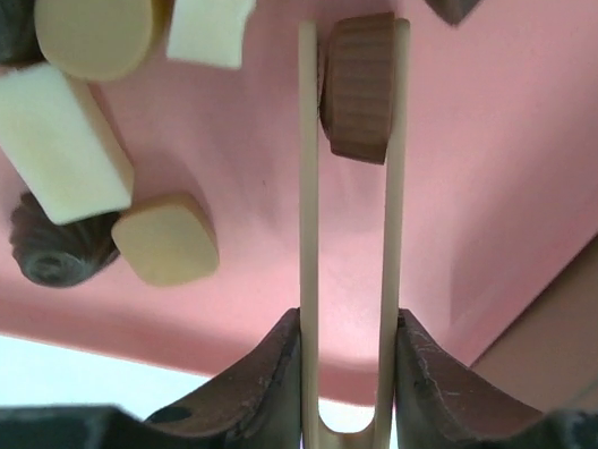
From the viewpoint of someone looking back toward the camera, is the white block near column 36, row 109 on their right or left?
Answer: Right.
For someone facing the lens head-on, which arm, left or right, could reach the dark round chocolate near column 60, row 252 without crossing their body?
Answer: Right.
